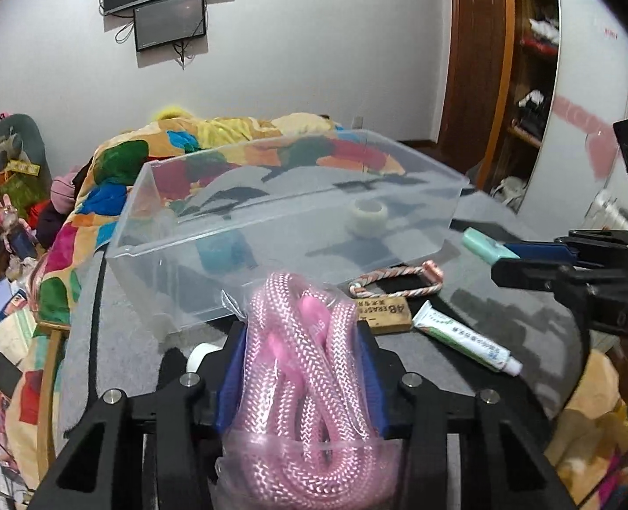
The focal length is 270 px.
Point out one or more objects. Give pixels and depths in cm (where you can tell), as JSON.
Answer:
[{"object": "tape roll", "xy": [370, 216], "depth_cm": 17.3}, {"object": "pink-white twisted cord", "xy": [397, 280]}, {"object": "white ointment tube", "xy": [464, 339], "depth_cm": 14.7}, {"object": "wooden eraser block", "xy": [385, 314], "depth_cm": 16.8}, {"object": "bottle", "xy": [484, 244], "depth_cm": 15.0}, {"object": "clear plastic box", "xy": [258, 222]}]

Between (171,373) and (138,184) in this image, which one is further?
(138,184)

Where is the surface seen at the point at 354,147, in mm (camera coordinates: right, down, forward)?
(50, -130, 309)

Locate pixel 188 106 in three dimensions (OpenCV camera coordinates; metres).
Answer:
(-0.744, -0.909, 1.329)

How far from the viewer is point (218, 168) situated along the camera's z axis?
25.7 cm

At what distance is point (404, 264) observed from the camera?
0.221 meters

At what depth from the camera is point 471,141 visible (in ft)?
6.076

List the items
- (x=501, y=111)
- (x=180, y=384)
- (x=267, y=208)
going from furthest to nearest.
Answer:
(x=501, y=111) → (x=267, y=208) → (x=180, y=384)

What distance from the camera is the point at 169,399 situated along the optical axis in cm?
6.3

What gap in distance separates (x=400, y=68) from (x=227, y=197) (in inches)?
85.30

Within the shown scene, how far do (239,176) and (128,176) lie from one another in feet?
1.521

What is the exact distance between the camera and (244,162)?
0.874ft

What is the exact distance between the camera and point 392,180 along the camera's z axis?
28.9cm

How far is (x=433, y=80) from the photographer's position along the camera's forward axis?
1883 mm

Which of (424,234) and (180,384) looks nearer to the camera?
(180,384)

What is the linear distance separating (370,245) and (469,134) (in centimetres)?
232.4

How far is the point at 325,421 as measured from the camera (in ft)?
0.284

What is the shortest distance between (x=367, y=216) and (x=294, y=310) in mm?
88
